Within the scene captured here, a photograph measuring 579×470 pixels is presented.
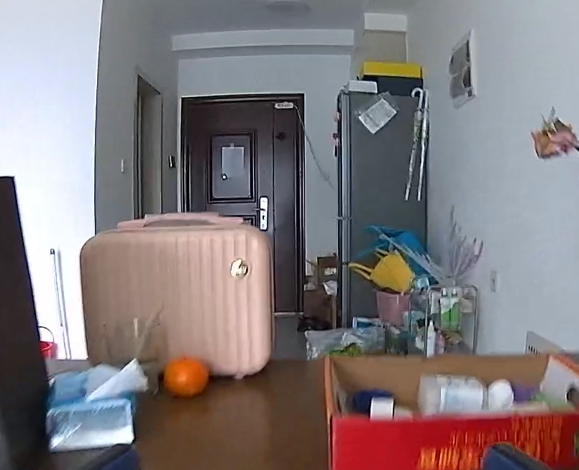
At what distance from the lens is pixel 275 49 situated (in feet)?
15.950

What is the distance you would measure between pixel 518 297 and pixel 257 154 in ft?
11.548

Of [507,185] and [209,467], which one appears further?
[507,185]

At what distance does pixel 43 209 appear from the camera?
286.4 cm

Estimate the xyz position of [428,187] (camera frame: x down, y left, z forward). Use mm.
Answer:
(-317, -874, 3338)

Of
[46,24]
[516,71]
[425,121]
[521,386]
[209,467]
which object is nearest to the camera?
[209,467]

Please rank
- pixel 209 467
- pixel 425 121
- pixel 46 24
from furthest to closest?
pixel 425 121 > pixel 46 24 > pixel 209 467

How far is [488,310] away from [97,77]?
7.894 ft

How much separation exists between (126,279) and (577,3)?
1470 mm

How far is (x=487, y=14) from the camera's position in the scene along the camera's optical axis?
85.04 inches

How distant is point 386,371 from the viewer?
686mm

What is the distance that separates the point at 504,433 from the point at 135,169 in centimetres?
368.7

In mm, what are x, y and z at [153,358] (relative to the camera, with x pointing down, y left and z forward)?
(176, 200, 756)

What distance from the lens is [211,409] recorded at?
2.234 ft

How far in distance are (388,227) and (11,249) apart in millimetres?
2945

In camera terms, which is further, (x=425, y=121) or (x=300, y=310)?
(x=300, y=310)

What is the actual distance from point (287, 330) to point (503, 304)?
262.5cm

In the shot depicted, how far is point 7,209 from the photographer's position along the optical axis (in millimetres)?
582

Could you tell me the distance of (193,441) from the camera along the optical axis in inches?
22.56

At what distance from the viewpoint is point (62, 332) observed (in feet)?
9.506

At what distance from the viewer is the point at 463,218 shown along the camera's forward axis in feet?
8.524

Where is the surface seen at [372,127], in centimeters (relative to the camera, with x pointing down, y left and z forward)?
(-68.6, -51.2, 332.8)

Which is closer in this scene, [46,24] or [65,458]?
[65,458]
